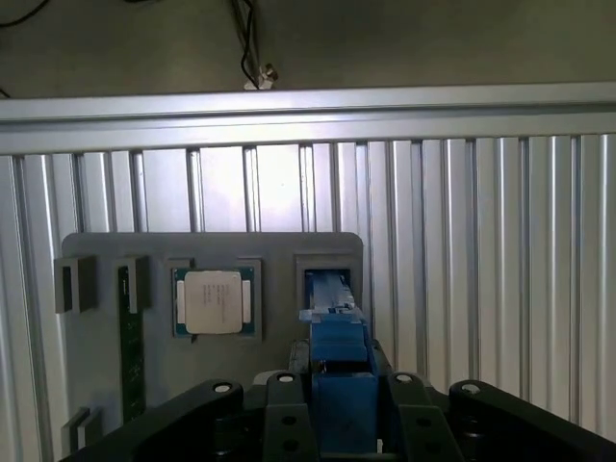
[request] Judge whether the square chip near x=218, y=301 lies more than 360 mm away from the camera.
[reply] No.
[request] Of the two, the grey tray near x=97, y=376 and the disk near x=339, y=359, which one is farther back?
[reply] grey tray
[request] Could you tell me how far apart the grey tray near x=97, y=376 and the square chip near x=218, y=301 really are in mm? Roughly is fine. Digits only.
[reply] 104
[request] Looking at this photo, is the spot at pixel x=419, y=435 or the spot at pixel x=186, y=302 farther from where the picture was taken?
[reply] spot at pixel x=186, y=302
[request] What depth would a depth sensor at the camera report for the spot at pixel x=455, y=361 in mm? Roughly is fine. Digits only.
[reply] 282
